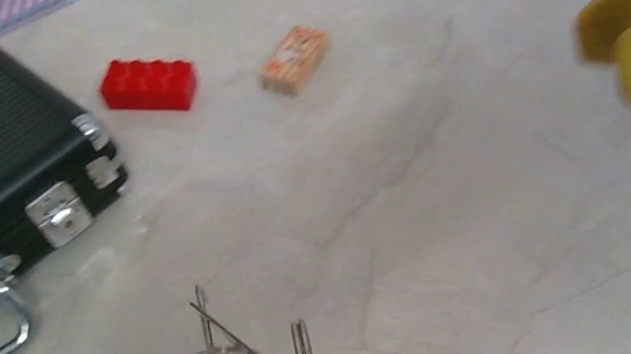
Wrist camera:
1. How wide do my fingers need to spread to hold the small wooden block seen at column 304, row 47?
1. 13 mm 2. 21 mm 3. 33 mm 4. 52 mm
3
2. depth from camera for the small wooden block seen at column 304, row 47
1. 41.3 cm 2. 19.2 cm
1
